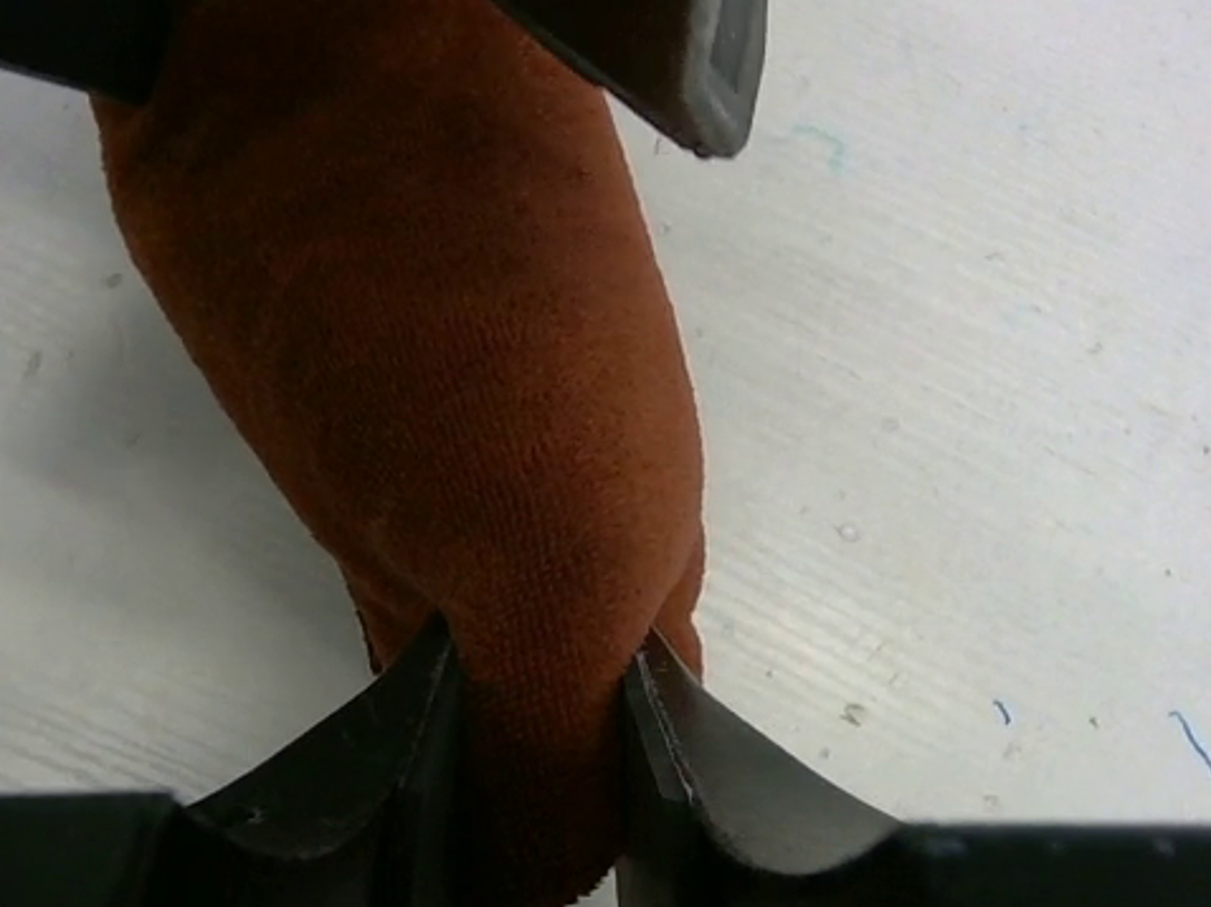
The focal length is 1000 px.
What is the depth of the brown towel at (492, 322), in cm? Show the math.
Real size ~ 6.5 cm
Endpoints: (251, 447), (649, 242)
Apparent size = sqrt((649 - 251)**2 + (447 - 242)**2) = 448 px
Distance from the camera = focal length * real size / apparent size = 1000 * 6.5 / 448 = 14.5 cm
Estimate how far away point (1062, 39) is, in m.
0.231
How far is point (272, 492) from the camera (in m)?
0.188
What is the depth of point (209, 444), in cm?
18.8
